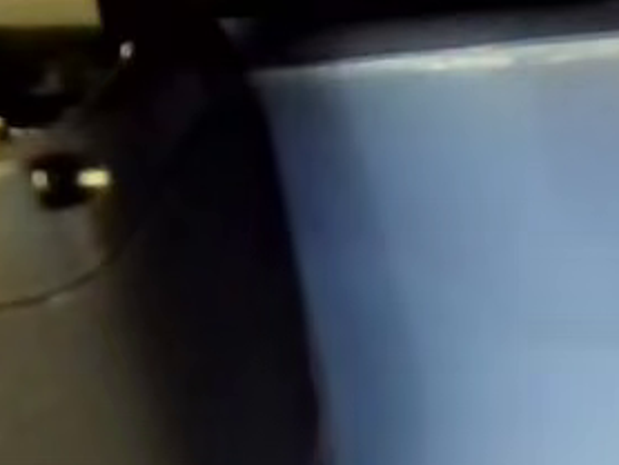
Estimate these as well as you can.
How far back from the lens is the point at (377, 441) in inches? Number only.
3.7
How far back from the lens is the point at (564, 236) in inches? Number only.
2.7
How far back from the lens is the point at (551, 325) in inches? Number only.
2.9
How far back from the lens is the point at (10, 38) in inches? Number only.
2.3
How far back from the lens is the point at (223, 301) in inches? Number only.
2.5
How far back from the lens is the point at (473, 54) in inches? Number only.
2.3
I'd like the distance from the camera to the point at (328, 159). I need it in inches. Number only.
2.8
If you measured straight from the point at (377, 441) to the point at (223, 301) with a ruler, what would you get in inches? Number only.
1.6
